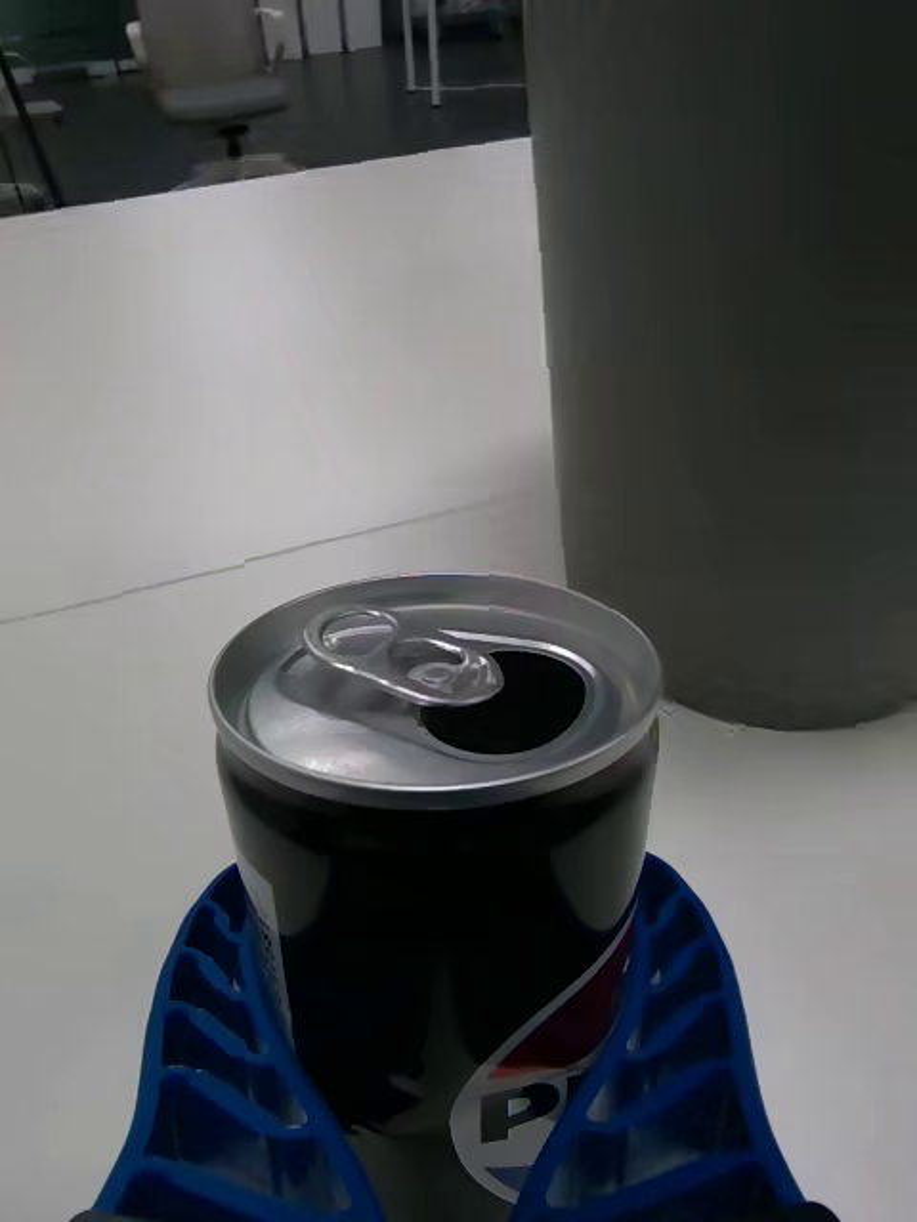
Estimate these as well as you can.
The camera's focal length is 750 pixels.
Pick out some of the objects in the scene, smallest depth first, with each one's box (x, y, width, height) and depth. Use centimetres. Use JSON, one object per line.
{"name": "gray cylindrical container", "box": [527, 0, 390, 727], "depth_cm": 15.6}
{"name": "gray office chair", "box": [132, 0, 164, 187], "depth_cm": 272.2}

